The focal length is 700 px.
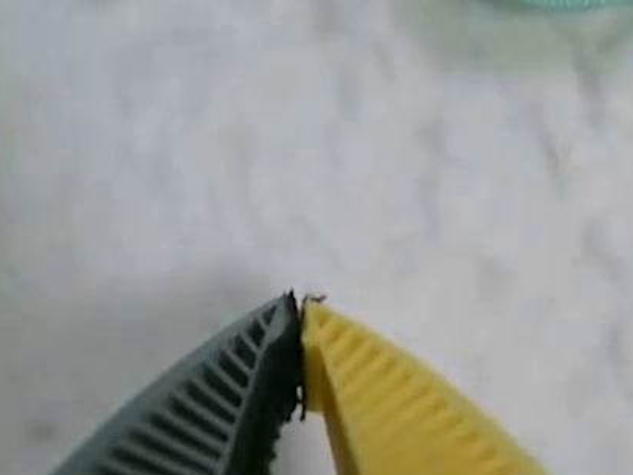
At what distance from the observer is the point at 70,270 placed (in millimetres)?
172

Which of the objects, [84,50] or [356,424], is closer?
[356,424]

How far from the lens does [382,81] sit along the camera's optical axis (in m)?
0.169

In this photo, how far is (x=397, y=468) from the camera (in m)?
0.097

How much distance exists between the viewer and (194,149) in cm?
17.2

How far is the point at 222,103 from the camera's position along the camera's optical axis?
0.563 feet

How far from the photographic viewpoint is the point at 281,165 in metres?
0.170

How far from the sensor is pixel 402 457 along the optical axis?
99 mm

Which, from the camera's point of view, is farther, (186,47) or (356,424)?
(186,47)

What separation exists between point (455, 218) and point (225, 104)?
0.062 m

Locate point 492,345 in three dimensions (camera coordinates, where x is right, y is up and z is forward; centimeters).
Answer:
(4.1, -2.5, 16.3)

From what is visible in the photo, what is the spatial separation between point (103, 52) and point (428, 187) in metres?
0.087

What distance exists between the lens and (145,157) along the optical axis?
0.172 m

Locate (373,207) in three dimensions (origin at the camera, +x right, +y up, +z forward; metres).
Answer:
(0.014, 0.007, 0.167)

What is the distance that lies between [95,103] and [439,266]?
0.093 meters

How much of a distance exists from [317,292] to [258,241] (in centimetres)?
1.9

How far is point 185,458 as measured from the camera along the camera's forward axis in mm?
97

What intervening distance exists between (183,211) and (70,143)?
0.109 feet

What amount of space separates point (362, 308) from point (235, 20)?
0.077 metres

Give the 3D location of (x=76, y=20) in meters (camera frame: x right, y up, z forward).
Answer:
(-0.060, 0.054, 0.176)

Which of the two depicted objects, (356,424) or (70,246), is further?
(70,246)
